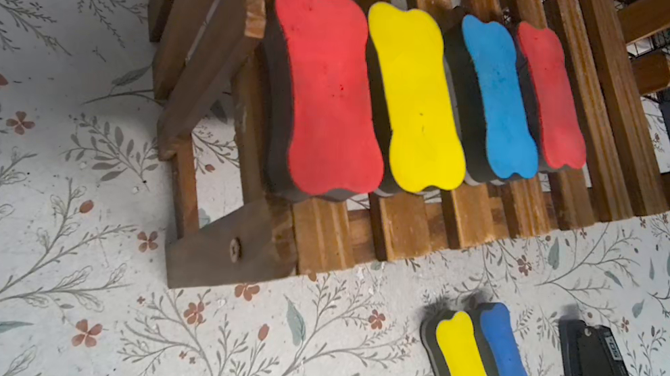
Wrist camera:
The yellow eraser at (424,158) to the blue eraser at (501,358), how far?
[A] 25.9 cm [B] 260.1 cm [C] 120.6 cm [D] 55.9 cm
A
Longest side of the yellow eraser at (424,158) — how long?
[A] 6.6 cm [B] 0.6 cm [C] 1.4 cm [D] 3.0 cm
A
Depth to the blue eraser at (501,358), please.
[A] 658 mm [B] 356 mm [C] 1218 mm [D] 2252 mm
B
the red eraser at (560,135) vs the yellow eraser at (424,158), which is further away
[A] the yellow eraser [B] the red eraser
B
